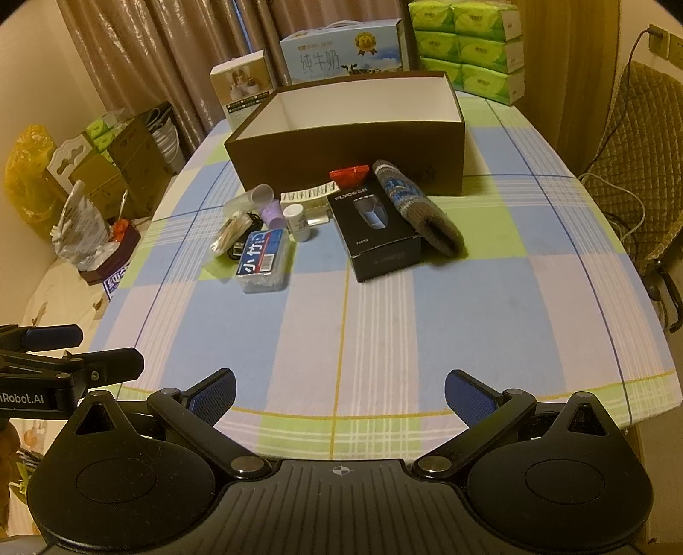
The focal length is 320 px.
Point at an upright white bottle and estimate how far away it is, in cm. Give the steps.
Location: (298, 222)
Edge pixels: (291, 204), (304, 241)
Apparent size = √((304 − 291)² + (241 − 204)²) = 39 px
Physical size ≈ 5.0 cm
Distance from the camera = focal length × physical size / apparent size = 320 × 5.0 / 39 = 41.0 cm
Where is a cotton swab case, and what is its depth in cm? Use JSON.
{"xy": [263, 261], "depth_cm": 36.0}
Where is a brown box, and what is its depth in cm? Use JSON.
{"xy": [354, 139], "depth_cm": 35.1}
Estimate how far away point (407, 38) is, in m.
0.566
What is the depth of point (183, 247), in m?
0.467
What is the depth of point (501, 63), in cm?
45.5
